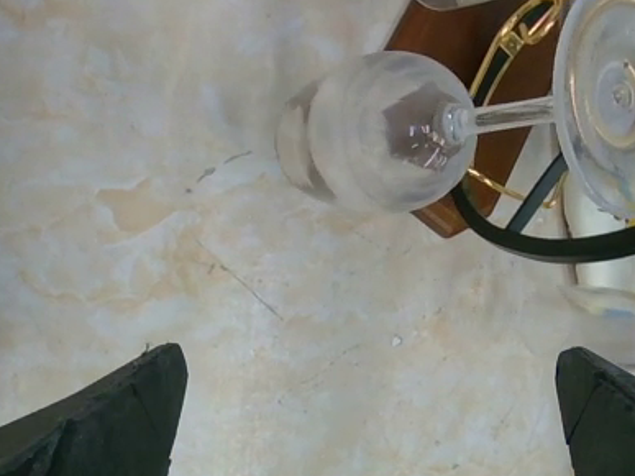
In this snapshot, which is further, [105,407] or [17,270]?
[17,270]

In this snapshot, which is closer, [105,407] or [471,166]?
[105,407]

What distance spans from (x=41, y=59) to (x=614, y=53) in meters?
0.286

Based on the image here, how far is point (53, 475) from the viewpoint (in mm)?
90

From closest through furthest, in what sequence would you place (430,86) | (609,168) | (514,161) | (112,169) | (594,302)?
(609,168)
(430,86)
(112,169)
(514,161)
(594,302)

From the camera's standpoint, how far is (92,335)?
360 millimetres

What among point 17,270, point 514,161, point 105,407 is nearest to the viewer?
point 105,407

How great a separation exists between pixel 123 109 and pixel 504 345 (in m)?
0.332

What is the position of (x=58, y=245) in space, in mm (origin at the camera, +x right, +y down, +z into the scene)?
(-137, 4, 352)

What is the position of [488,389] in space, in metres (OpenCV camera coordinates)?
(0.137, 0.121, 0.497)

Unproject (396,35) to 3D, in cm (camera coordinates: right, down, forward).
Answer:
(5.5, -14.0, 44.9)

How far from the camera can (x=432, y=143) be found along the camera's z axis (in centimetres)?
26.7

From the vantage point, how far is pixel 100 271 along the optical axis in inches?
14.27

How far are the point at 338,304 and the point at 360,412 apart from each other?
79mm

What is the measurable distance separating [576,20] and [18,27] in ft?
0.932

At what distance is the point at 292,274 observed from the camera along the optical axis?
41.7cm

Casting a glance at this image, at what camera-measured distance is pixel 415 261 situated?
464mm

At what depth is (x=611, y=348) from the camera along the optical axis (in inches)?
22.41

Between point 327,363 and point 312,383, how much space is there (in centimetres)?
1.7

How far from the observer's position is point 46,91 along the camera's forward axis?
35.0 cm

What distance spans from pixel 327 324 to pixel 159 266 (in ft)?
0.385

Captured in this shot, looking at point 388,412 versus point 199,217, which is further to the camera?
point 388,412

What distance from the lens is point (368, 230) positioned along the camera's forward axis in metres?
0.444
